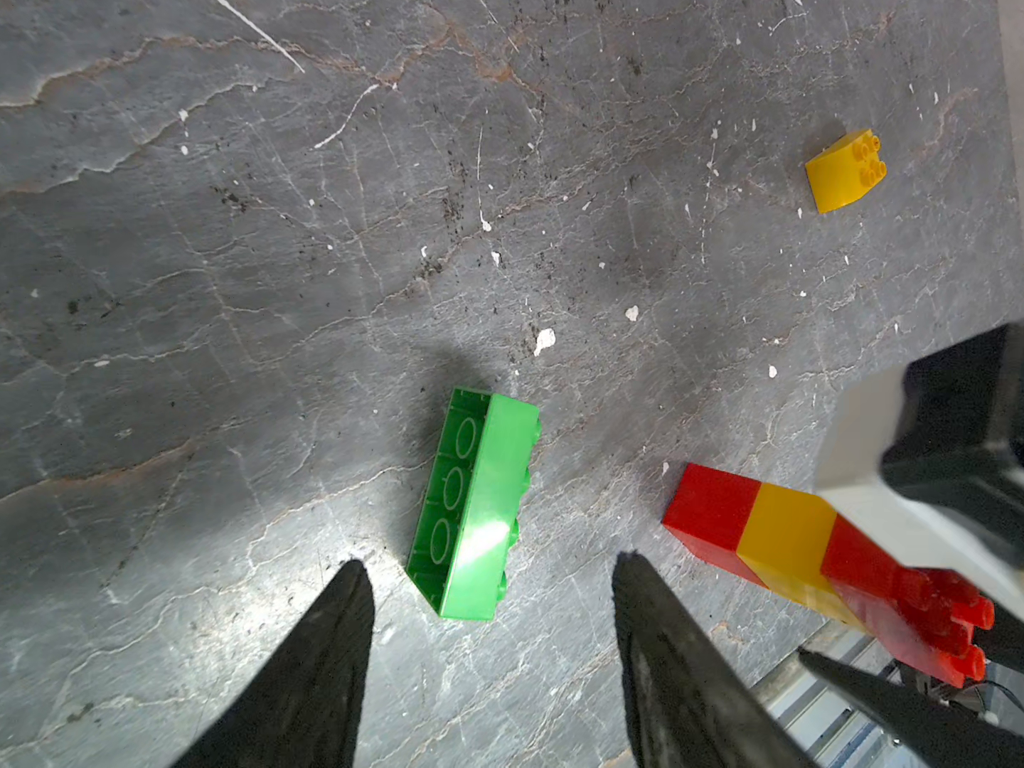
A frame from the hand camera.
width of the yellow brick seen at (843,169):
4.7 cm
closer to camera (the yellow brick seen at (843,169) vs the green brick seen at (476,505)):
The green brick
